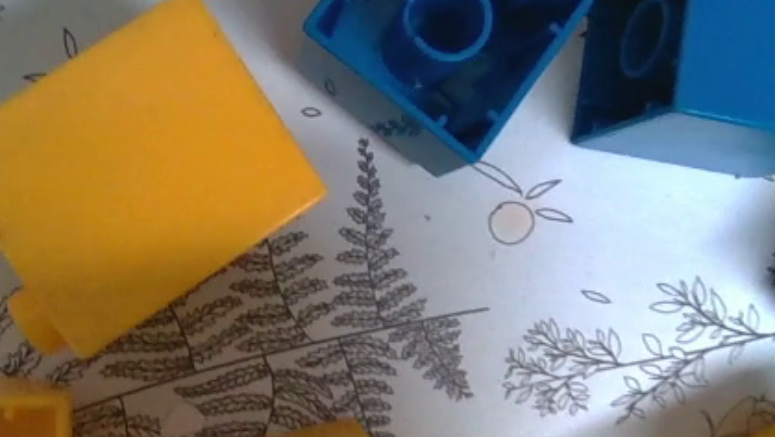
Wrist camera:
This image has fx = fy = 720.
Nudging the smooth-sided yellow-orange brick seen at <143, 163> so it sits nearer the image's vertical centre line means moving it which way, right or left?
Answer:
right
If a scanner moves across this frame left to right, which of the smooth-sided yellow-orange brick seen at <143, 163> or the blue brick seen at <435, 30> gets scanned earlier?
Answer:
the smooth-sided yellow-orange brick
